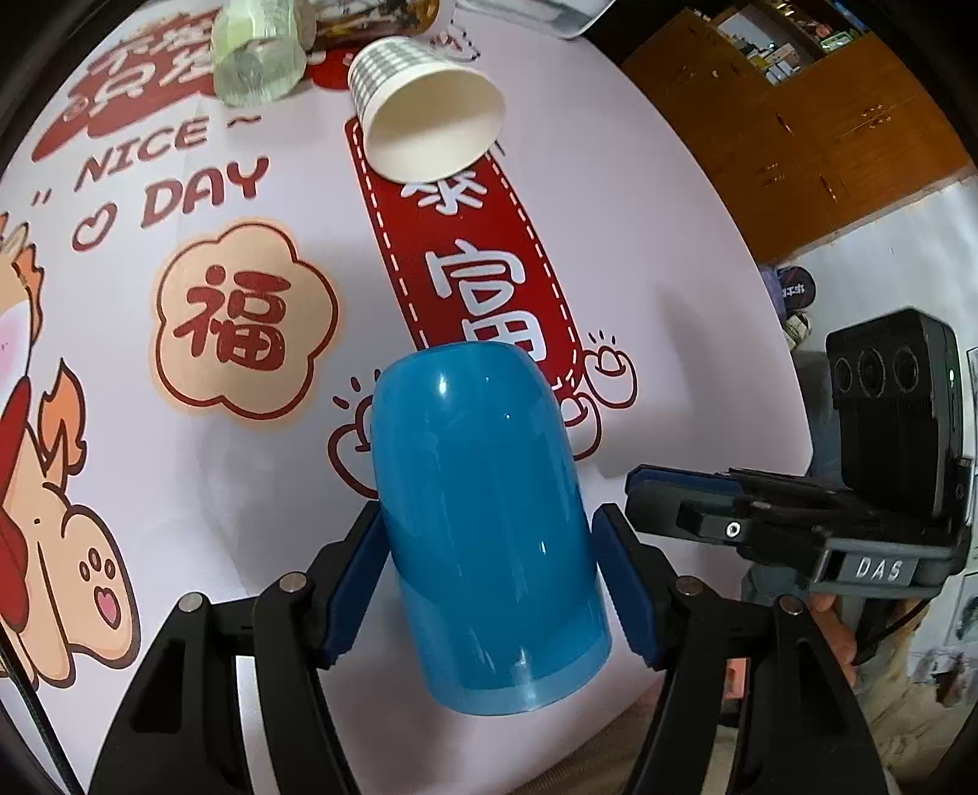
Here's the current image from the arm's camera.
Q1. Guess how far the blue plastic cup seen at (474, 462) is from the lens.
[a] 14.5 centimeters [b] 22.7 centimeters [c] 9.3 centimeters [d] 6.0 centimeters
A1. c

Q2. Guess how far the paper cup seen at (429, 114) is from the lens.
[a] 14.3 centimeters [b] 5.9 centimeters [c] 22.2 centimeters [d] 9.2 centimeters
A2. a

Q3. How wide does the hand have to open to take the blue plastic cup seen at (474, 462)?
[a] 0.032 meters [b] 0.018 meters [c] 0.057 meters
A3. c

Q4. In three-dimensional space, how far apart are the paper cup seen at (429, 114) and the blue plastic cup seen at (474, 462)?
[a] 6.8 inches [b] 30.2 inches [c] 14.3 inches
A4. a

